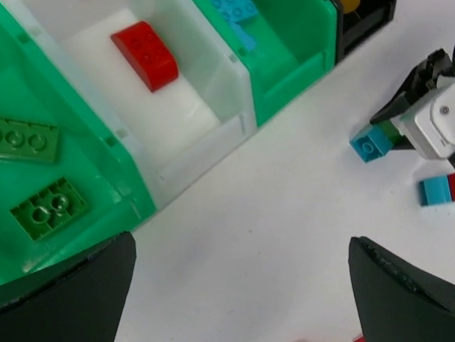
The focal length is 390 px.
- If the red brick at (145, 55) were slid straight up to the top edge of the photo, would it still be in the left half?
- Yes
- If every pixel's x is replaced by the image width minus x, which side of the red brick at (145, 55) does the blue brick at (234, 8) land on, left or right?
- Left
